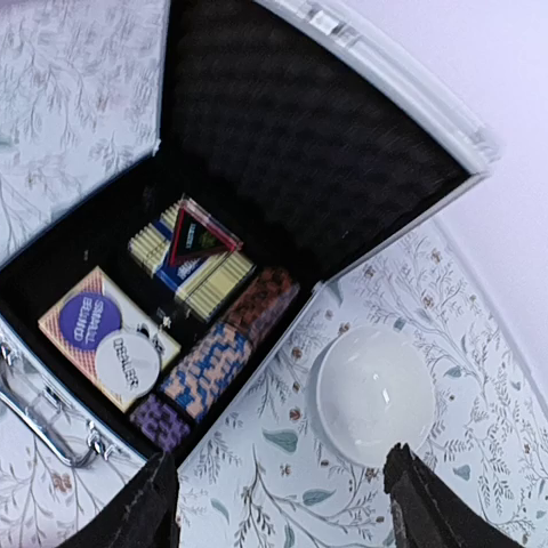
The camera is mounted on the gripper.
<question>Is the handle more than 10 cm distant from the gripper fingertips along a straight line?
a: No
b: Yes</question>
<answer>b</answer>
<question>Would moving the white bowl located at <370, 396> left or right bring it to the horizontal centre of the image?
a: left
b: right</question>
<answer>a</answer>
<question>If we drive the gripper forward 38 cm, do the fingertips go past the point where they'd be even with the white bowl located at <370, 396>?
a: Yes
b: No</question>
<answer>a</answer>
